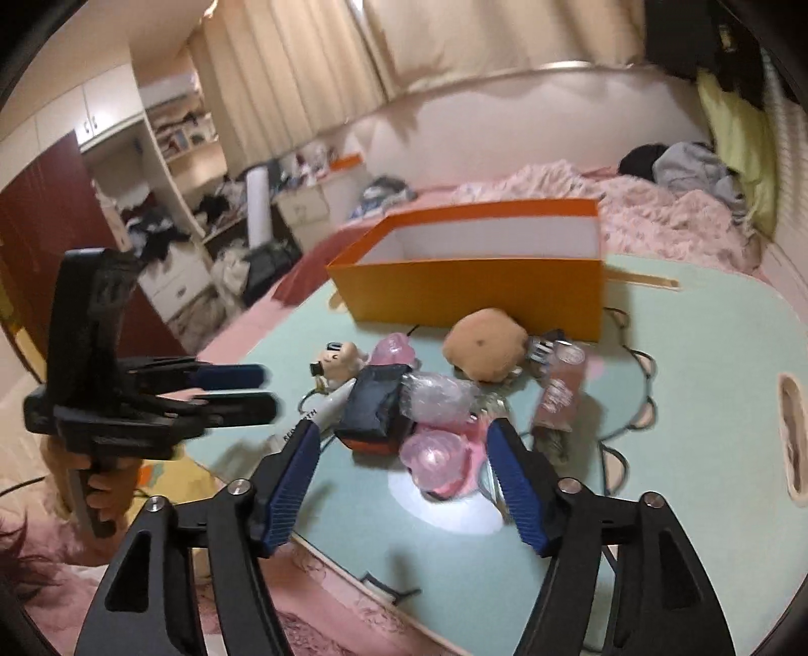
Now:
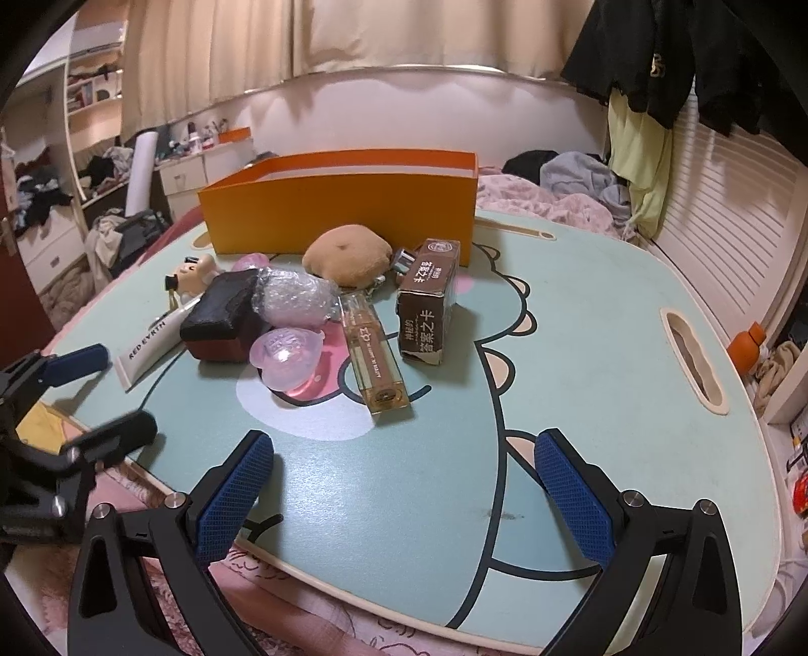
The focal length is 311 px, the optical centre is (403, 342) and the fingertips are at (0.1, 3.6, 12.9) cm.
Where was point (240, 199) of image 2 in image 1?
[374, 277]
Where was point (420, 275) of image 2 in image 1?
[553, 401]
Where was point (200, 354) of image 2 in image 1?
[353, 447]
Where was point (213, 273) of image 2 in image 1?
[358, 361]
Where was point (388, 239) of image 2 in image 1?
[522, 322]
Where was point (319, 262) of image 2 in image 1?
[459, 358]
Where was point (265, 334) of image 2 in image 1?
[413, 436]
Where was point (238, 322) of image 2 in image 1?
[389, 428]
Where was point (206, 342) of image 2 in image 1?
[360, 443]
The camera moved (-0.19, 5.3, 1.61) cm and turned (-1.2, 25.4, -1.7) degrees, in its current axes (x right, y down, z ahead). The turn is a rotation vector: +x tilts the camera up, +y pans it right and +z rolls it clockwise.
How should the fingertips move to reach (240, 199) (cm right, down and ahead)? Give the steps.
In image 1: (374, 277)
Lens distortion: too large to triangulate
Depth ≈ 20.7 cm
Right of the camera ≈ -13.3 cm
Down from the camera ≈ -11.7 cm
Offset = (right, down, depth) − fingertips = (-13.3, -11.7, 20.7) − (0.1, 3.6, 12.9) = (-13.4, -15.3, 7.8) cm
Is that point where the fingertips would close? no
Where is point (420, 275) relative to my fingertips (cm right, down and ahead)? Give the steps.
In image 1: (553, 401)
Lens distortion: large, but it has little effect on this depth
Corrected for the turn = (553, 401) rotated by (1.2, -25.4, 1.7) degrees = (403, 391)
Shift in y = 391 − 275 = 116 px
Pixels from centre = 391 − 342 = 49 px
Depth = (focal length × move down − pixels from centre × move ahead) ÷ shift = (311 × 5.3 − 49 × 1.61) ÷ 116 = (1648.3 − 78.89) ÷ 116 = 1569.41 ÷ 116 = 13.5 cm
Right of the camera = (x − centre x) × depth ÷ focal length = (420 − 403) × 13.5 ÷ 311 = 0.7 cm
Down from the camera = (y − centre y) × depth ÷ focal length = (275 − 342) × 13.5 ÷ 311 = -2.9 cm
Offset = (right, down, depth) − fingertips = (0.7, -2.9, 13.5) − (0.1, 3.6, 12.9) = (0.6, -6.5, 0.6) cm
Is that point where the fingertips would close? no
